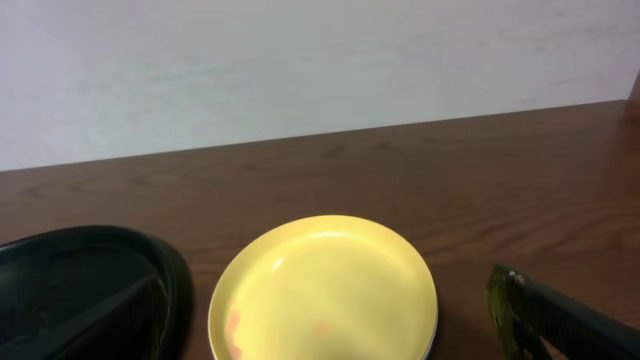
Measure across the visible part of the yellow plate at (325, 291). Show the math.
Real span ≈ 18.7 cm
Edge pixels: (216, 288), (434, 288)
Span in pixels = 434 − 216 = 218 px
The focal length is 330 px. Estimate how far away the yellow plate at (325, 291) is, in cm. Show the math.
Distance from the camera = focal length × real span / span in pixels = 330 × 18.7 / 218 = 28.3 cm
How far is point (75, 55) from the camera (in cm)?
54.7
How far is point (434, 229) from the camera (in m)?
0.357
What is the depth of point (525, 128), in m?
0.540
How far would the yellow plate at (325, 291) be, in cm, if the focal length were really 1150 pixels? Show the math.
Distance from the camera = focal length × real span / span in pixels = 1150 × 18.7 / 218 = 98.6 cm
